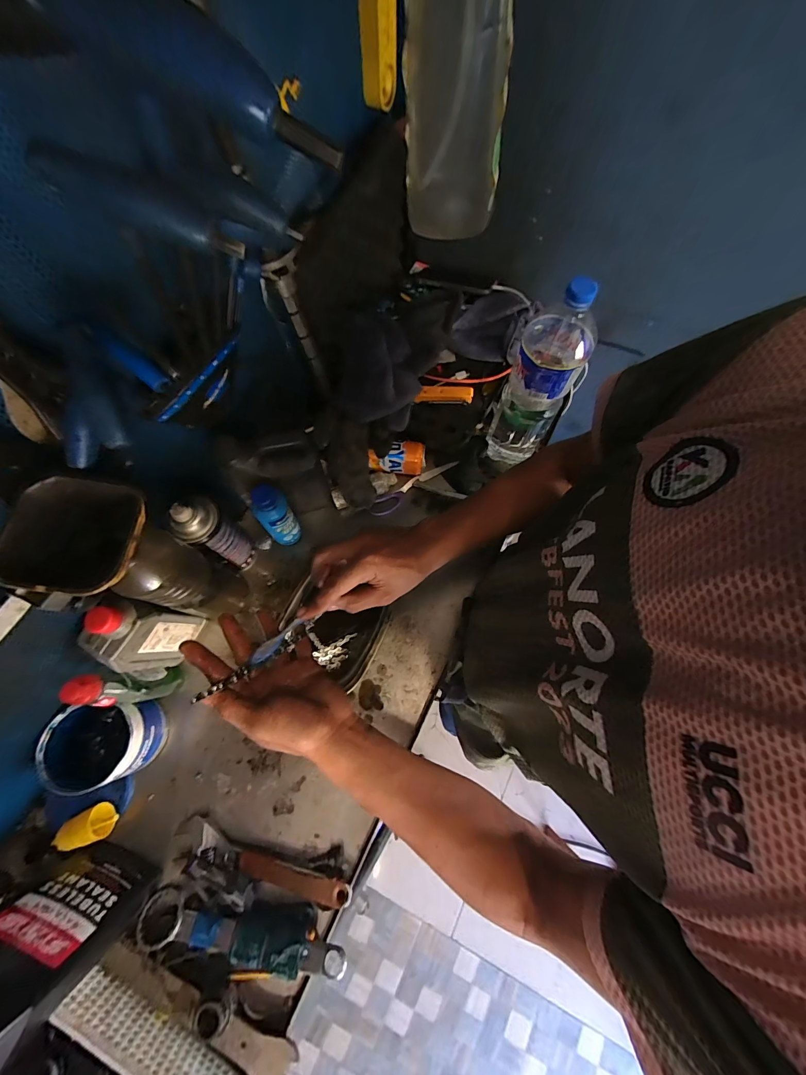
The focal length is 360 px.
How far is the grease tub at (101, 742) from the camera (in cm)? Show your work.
Edges: (33, 754), (166, 741)
Actual size ≈ 17.8 cm
Apparent size = √((166 - 33)² + (754 - 741)²) = 134 px
Distance from the camera = focal length × actual size / apparent size = 360 × 17.8 / 134 = 47.8 cm
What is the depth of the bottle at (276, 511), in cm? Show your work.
Edges: (254, 487), (297, 542)
Actual size ≈ 11.0 cm
Apparent size = √((297 - 254)² + (542 - 487)²) = 70 px
Distance from the camera = focal length × actual size / apparent size = 360 × 11.0 / 70 = 56.6 cm
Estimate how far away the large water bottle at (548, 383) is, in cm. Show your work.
Edges: (580, 276), (514, 465)
Actual size ≈ 29.3 cm
Apparent size = √((580 - 514)² + (465 - 276)²) = 200 px
Distance from the camera = focal length × actual size / apparent size = 360 × 29.3 / 200 = 52.7 cm
